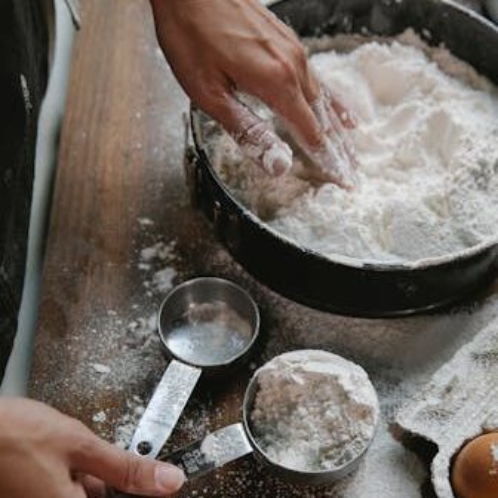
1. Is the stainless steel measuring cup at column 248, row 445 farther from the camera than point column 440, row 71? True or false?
false
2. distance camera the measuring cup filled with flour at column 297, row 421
The camera is 68.2 cm from the measuring cup filled with flour at column 297, row 421.
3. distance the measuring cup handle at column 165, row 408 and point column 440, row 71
Close to 27.7 cm.
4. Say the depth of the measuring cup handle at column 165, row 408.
I'd say 69.5 cm.
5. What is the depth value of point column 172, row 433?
Estimated at 70.6 cm.
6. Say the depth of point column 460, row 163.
Estimated at 74.6 cm.
